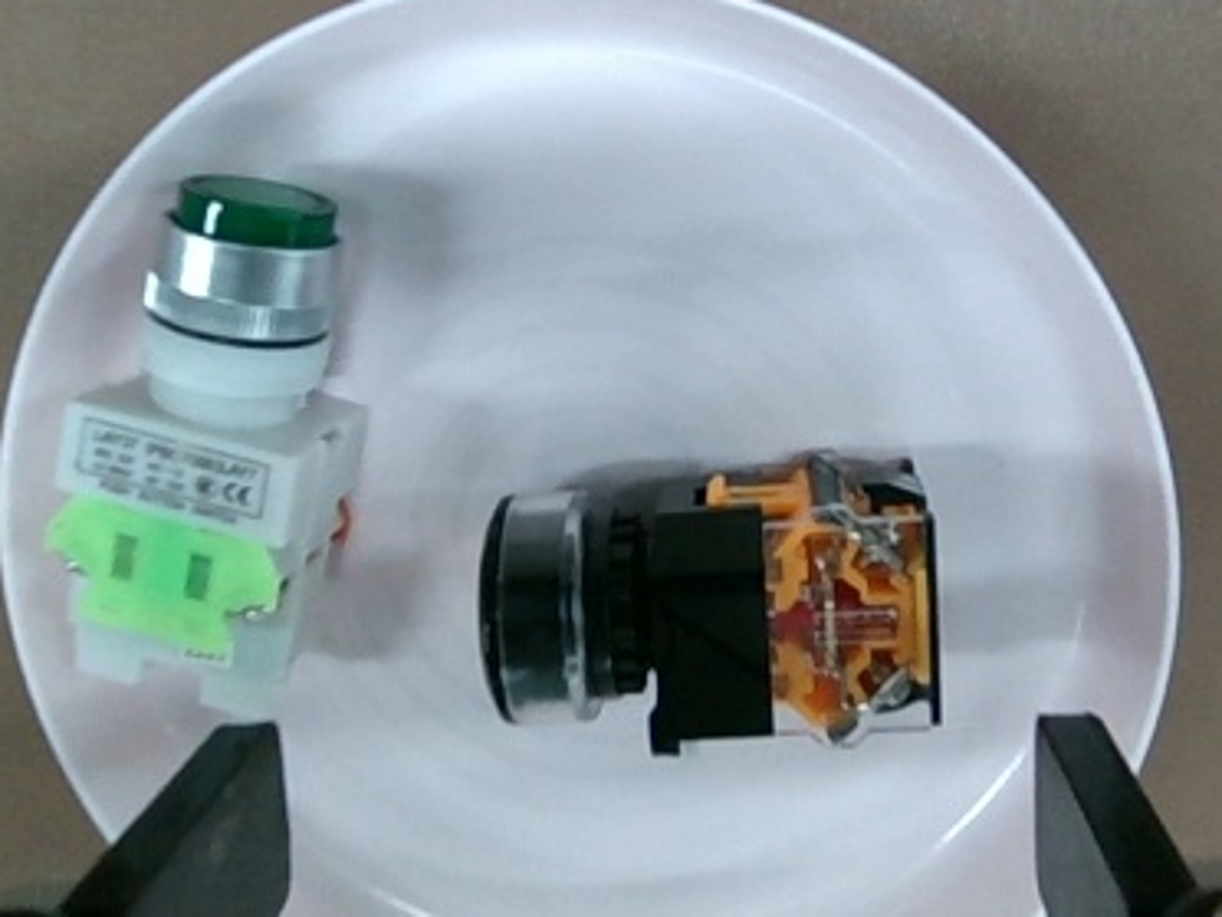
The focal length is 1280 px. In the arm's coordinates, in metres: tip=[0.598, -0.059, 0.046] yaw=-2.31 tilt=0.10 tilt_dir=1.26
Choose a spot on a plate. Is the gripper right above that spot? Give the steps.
Plate: at (658, 221)
Going straight down, the gripper lands at: (681, 661)
Gap right in the image ≈ -0.006 m
Gap up in the image ≈ 0.061 m
Image right, in the arm's axes = (cos(yaw), sin(yaw)) = (cos(-2.31), sin(-2.31)) = (-0.674, -0.739)
Image up, in the arm's axes = (-sin(yaw), cos(yaw)) = (0.739, -0.674)
Move = gap right × image right + gap up × image up = -0.006 × (-0.674, -0.739) + 0.061 × (0.739, -0.674) = (0.049, -0.037) m
Goal = tip + move = (0.598, -0.059) + (0.049, -0.037) = (0.647, -0.096) m
Distance to move = √(0.049² + (-0.037)²) = 0.061 m
Lined up (within 0.02 m)? 0.061 ≥ 0.02, so no
